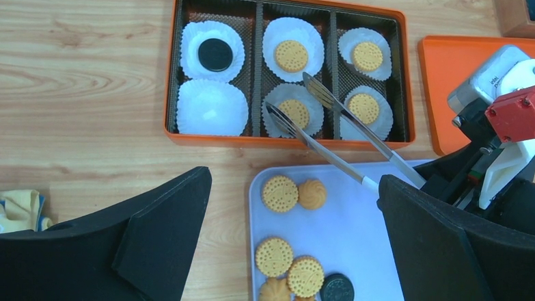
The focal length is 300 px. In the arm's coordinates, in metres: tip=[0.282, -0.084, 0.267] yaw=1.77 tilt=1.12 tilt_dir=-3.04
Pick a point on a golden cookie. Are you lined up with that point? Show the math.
Golden cookie: at (290, 54)
Going straight down, the gripper lands at: (257, 198)
Offset right in the image ≈ 0.036 m
Offset up in the image ≈ 0.202 m
Image right, in the arm's axes = (cos(yaw), sin(yaw)) = (cos(1.77), sin(1.77)) = (-0.198, 0.980)
Image up, in the arm's axes = (-sin(yaw), cos(yaw)) = (-0.980, -0.198)
Move = offset right * image right + offset up * image up = 0.036 * (-0.198, 0.980) + 0.202 * (-0.980, -0.198) = (-0.205, -0.005) m
New position = tip + move = (0.282, -0.084) + (-0.205, -0.005) = (0.077, -0.089) m
Length of the move = sqrt((-0.205)^2 + (-0.005)^2) = 0.205 m
Lined up (within 0.02 m)? 0.205 >= 0.02, so no
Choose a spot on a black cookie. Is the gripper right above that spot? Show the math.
Black cookie: at (337, 289)
Going straight down, the gripper lands at: (257, 198)
Offset right in the image ≈ 0.106 m
Offset up in the image ≈ -0.112 m
Image right, in the arm's axes = (cos(yaw), sin(yaw)) = (cos(1.77), sin(1.77)) = (-0.198, 0.980)
Image up, in the arm's axes = (-sin(yaw), cos(yaw)) = (-0.980, -0.198)
Move = offset right * image right + offset up * image up = 0.106 * (-0.198, 0.980) + (-0.112) * (-0.980, -0.198) = (0.089, 0.126) m
New position = tip + move = (0.282, -0.084) + (0.089, 0.126) = (0.371, 0.042) m
Length of the move = sqrt(0.089^2 + 0.126^2) = 0.154 m
Lined up (within 0.02 m)? 0.154 >= 0.02, so no
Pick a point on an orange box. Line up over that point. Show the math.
Orange box: at (246, 9)
Going straight down, the gripper lands at: (257, 198)
Offset right in the image ≈ -0.032 m
Offset up in the image ≈ 0.253 m
Image right, in the arm's axes = (cos(yaw), sin(yaw)) = (cos(1.77), sin(1.77)) = (-0.198, 0.980)
Image up, in the arm's axes = (-sin(yaw), cos(yaw)) = (-0.980, -0.198)
Move = offset right * image right + offset up * image up = -0.032 * (-0.198, 0.980) + 0.253 * (-0.980, -0.198) = (-0.242, -0.081) m
New position = tip + move = (0.282, -0.084) + (-0.242, -0.081) = (0.040, -0.165) m
Length of the move = sqrt((-0.242)^2 + (-0.081)^2) = 0.255 m
Lined up before moving (within 0.02 m)? 0.255 >= 0.02, so no
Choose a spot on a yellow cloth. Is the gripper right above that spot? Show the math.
Yellow cloth: at (18, 211)
Going straight down, the gripper lands at: (257, 198)
Offset right in the image ≈ -0.253 m
Offset up in the image ≈ -0.022 m
Image right, in the arm's axes = (cos(yaw), sin(yaw)) = (cos(1.77), sin(1.77)) = (-0.198, 0.980)
Image up, in the arm's axes = (-sin(yaw), cos(yaw)) = (-0.980, -0.198)
Move = offset right * image right + offset up * image up = -0.253 * (-0.198, 0.980) + (-0.022) * (-0.980, -0.198) = (0.072, -0.244) m
New position = tip + move = (0.282, -0.084) + (0.072, -0.244) = (0.354, -0.328) m
Length of the move = sqrt(0.072^2 + (-0.244)^2) = 0.254 m
Lined up (within 0.02 m)? 0.254 >= 0.02, so no
